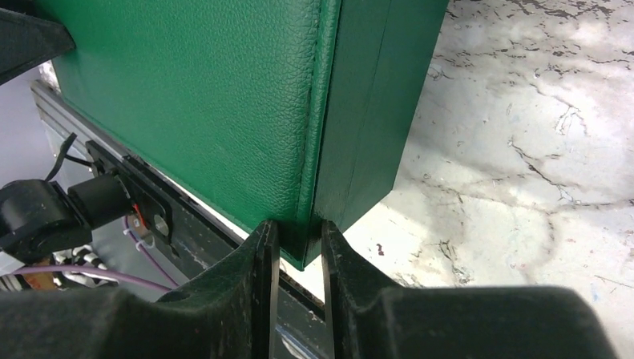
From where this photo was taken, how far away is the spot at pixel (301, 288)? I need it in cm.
around 31.6 centimetres

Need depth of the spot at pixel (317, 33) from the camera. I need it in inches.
around 3.9 inches

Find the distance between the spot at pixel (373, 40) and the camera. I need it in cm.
around 11.7 centimetres

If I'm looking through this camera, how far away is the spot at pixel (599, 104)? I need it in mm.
around 135 millimetres

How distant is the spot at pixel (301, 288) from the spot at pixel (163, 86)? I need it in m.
around 0.219 metres

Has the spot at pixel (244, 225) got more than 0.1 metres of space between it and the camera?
yep

